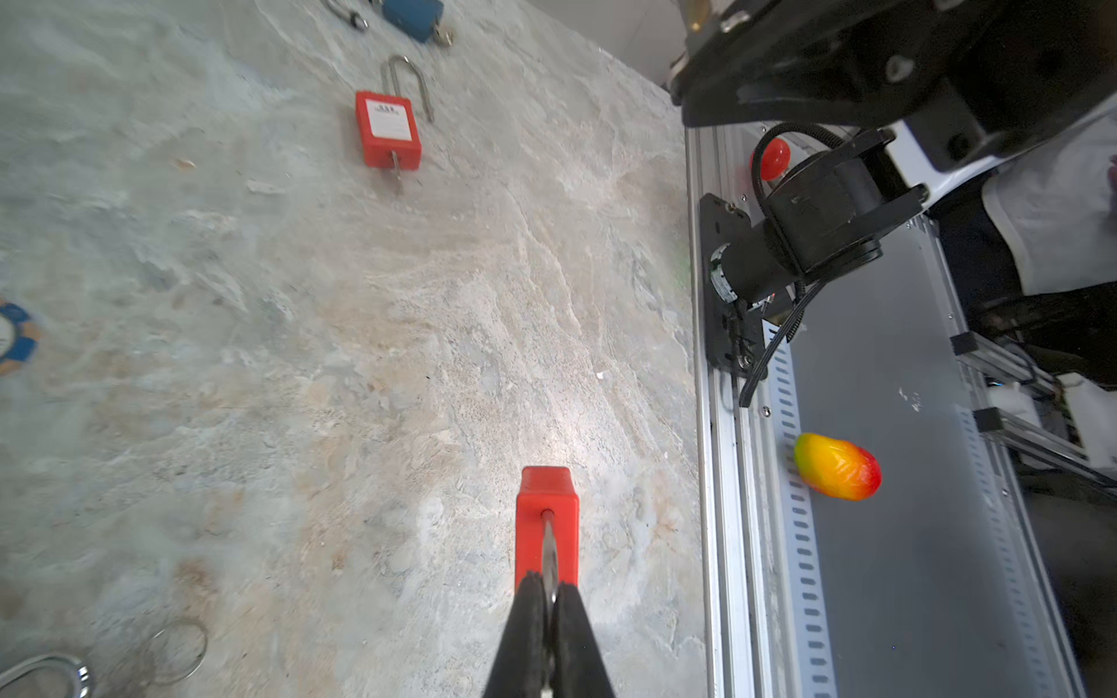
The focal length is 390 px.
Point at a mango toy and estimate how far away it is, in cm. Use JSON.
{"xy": [839, 469], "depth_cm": 34.3}
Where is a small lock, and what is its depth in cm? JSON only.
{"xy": [386, 117], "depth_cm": 28.2}
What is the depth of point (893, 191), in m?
0.279
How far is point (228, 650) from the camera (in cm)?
18.4
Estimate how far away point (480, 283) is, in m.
0.299
